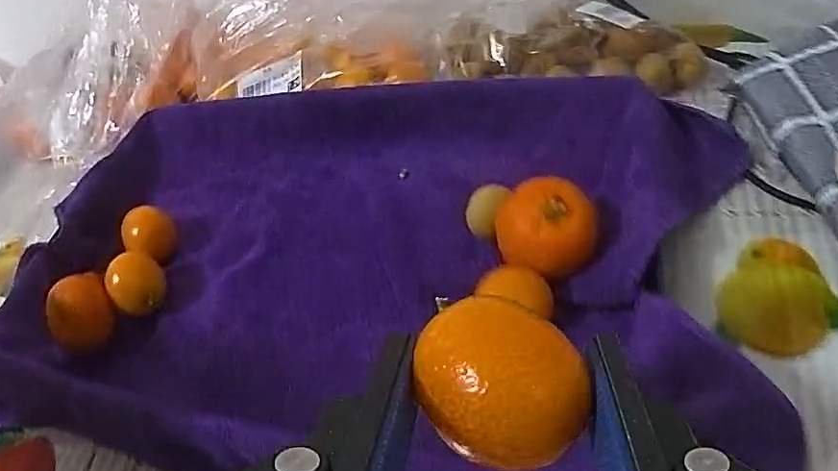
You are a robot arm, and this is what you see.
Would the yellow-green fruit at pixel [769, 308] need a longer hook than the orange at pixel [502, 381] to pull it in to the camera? Yes.
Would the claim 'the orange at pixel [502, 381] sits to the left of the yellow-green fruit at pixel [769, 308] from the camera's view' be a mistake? No.
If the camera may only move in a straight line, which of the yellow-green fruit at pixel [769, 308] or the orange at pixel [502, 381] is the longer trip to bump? The yellow-green fruit.
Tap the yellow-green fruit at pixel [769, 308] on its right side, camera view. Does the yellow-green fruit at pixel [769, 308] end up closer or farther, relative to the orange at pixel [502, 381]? Closer.
